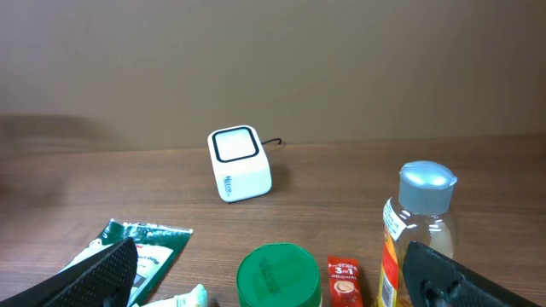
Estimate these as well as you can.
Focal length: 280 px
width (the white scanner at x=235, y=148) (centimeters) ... 8.4
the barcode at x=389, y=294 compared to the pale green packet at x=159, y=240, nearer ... barcode
